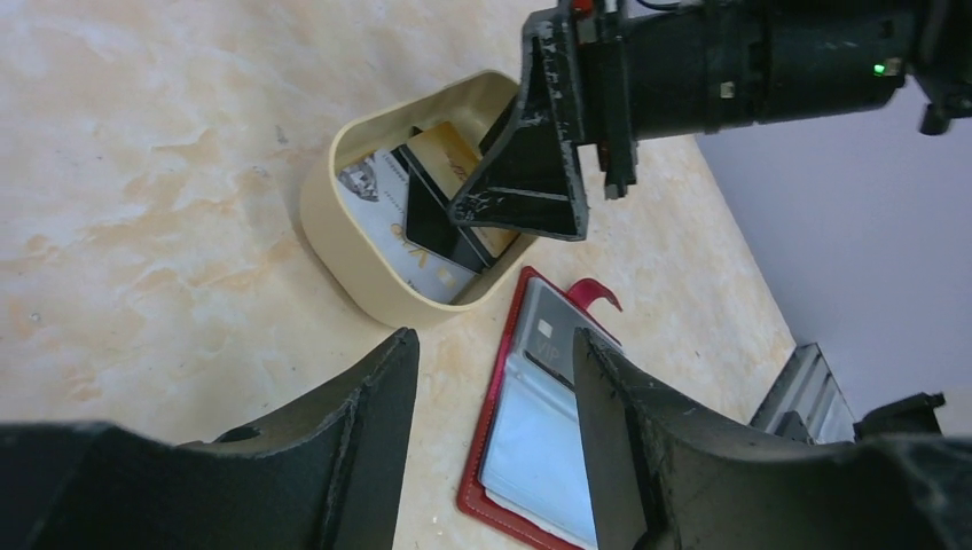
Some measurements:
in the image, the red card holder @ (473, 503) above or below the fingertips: below
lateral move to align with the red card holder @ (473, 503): left 0.010 m
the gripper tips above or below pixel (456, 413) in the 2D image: above
